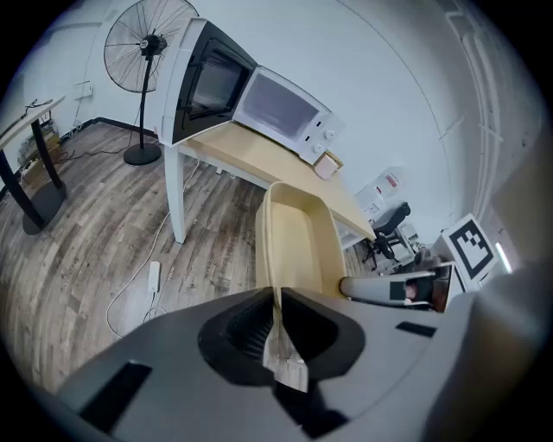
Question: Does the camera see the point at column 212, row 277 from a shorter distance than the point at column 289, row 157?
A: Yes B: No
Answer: B

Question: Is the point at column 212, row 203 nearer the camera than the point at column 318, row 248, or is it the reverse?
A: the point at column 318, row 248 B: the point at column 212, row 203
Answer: A

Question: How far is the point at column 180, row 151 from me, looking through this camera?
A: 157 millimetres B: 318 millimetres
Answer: B

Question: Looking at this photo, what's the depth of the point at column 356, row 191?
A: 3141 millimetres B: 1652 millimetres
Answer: B

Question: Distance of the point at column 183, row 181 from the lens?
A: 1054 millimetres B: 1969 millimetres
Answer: A

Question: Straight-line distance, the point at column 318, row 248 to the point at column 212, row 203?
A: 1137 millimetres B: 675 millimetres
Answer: A

